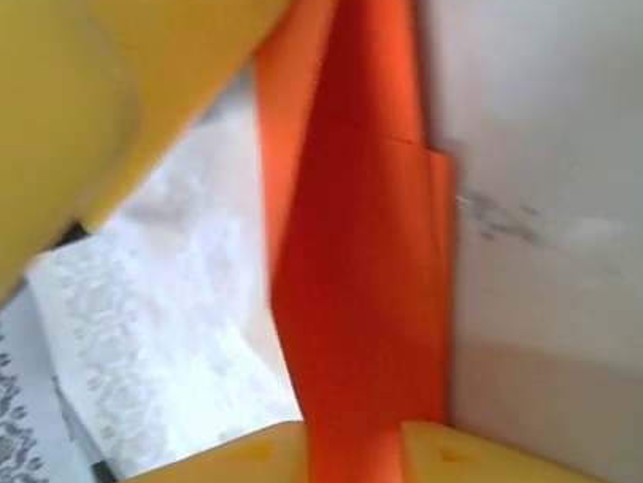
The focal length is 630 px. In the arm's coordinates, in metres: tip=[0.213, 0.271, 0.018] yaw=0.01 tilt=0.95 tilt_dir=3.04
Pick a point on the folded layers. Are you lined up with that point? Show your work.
Folded layers: at (358, 305)
Spot straight below the gripper: (377, 441)
Offset right in the picture: about -0.006 m
Offset up in the picture: about 0.020 m
Picture right, in the arm's axes = (cos(yaw), sin(yaw)) = (cos(0.01), sin(0.01)) = (1.000, 0.010)
Picture up, in the arm's axes = (-sin(yaw), cos(yaw)) = (-0.010, 1.000)
Move = offset right * picture right + offset up * picture up = -0.006 * (1.000, 0.010) + 0.020 * (-0.010, 1.000) = (-0.006, 0.020) m
Target = tip + move = (0.213, 0.271) + (-0.006, 0.020) = (0.207, 0.291) m
Length of the move = sqrt((-0.006)^2 + 0.020^2) = 0.021 m
Lined up (within 0.02 m)? 0.021 >= 0.02, so no
